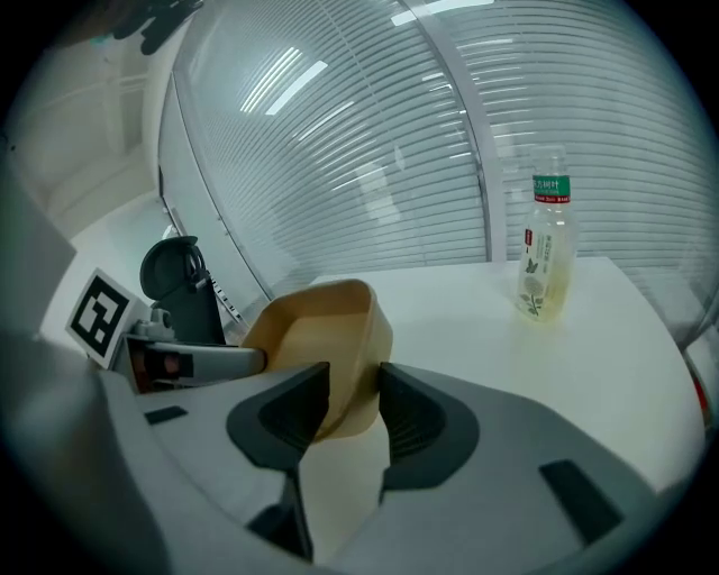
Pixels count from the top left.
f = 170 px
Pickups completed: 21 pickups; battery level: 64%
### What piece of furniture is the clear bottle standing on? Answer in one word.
Table

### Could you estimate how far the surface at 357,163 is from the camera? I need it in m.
Maybe 0.346 m.

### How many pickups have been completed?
21 pickups have been completed.

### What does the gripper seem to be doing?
Picking up or moving a tan box

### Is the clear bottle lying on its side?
No

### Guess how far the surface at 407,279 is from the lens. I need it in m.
The surface at 407,279 sits about 0.380 m away.

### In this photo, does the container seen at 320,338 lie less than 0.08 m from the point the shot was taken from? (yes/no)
no

